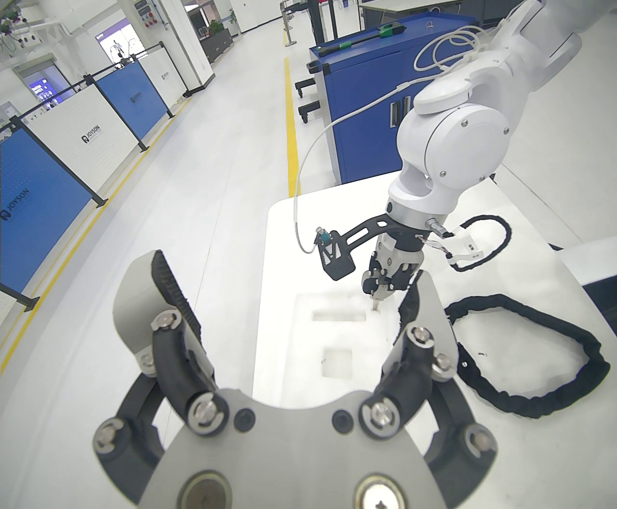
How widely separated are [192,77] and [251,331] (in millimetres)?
6094

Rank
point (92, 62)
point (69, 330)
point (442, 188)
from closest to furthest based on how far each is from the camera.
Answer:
1. point (442, 188)
2. point (69, 330)
3. point (92, 62)

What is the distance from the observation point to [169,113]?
4.361 meters

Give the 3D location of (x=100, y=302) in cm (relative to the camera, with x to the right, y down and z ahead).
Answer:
(-145.0, 32.8, 164.8)

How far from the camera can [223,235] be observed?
168.6cm

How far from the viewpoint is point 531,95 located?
174.0cm

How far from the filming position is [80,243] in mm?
2342

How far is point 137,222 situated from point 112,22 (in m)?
5.042

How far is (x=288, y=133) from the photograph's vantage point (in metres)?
2.410

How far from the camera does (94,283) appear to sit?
181.4 cm

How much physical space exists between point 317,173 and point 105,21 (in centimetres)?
591.7

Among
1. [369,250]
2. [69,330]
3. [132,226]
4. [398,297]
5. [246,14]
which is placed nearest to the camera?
[398,297]

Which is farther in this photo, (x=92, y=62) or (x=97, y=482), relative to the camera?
(x=92, y=62)

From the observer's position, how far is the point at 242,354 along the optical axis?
3.596 feet

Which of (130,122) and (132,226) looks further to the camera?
(130,122)

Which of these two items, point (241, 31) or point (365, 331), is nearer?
point (365, 331)

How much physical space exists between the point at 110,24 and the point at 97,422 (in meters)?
6.701

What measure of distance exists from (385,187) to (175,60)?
20.609 ft

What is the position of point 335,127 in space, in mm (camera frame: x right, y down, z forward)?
(187, -614, 1069)

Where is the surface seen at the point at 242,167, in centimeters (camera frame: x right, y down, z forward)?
(-51.5, -89.1, 224.1)

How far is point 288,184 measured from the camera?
6.048 ft

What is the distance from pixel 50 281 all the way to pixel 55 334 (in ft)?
2.638

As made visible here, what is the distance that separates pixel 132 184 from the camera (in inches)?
112.97
